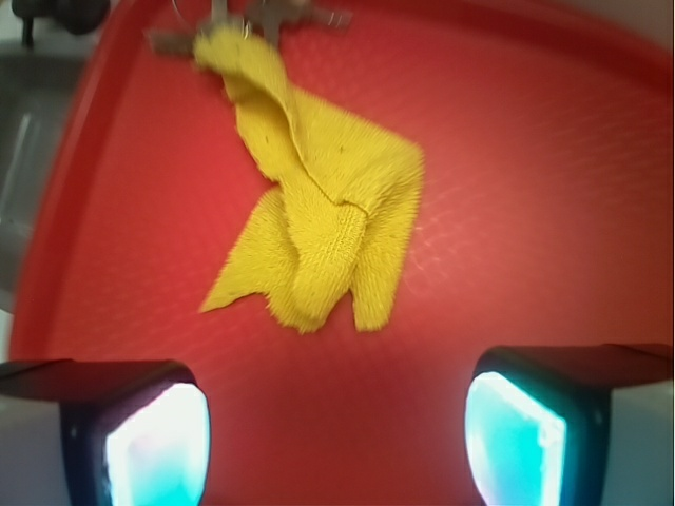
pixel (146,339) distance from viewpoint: 18.0 centimeters
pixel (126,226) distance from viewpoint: 18.5 centimeters
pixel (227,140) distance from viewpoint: 18.1 centimeters
